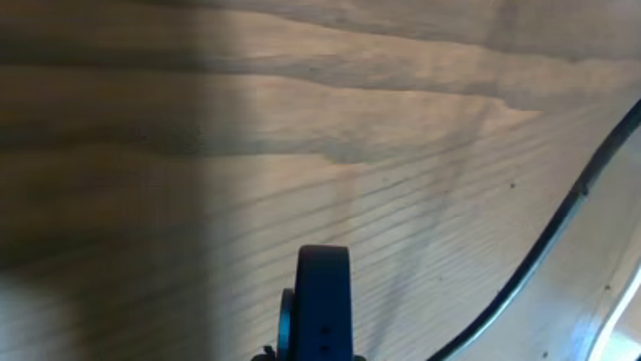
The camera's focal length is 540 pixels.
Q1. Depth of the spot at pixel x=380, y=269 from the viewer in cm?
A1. 17.6 centimetres

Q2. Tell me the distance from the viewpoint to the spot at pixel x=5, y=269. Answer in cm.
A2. 9.0 centimetres

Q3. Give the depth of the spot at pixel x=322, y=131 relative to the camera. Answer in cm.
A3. 13.3 centimetres

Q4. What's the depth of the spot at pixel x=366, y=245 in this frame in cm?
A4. 16.5 centimetres

